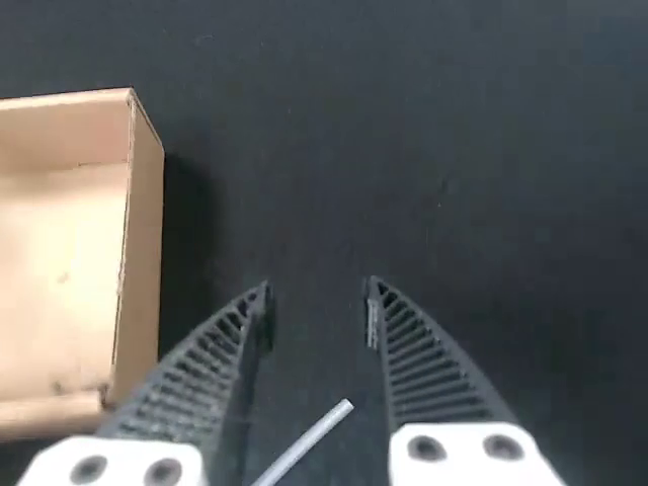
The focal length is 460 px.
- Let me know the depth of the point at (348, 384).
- 250 millimetres
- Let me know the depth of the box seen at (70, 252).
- 285 millimetres
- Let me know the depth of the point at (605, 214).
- 282 millimetres
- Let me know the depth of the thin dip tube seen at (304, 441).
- 240 millimetres
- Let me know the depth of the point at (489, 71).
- 334 millimetres
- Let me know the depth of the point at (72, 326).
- 265 millimetres
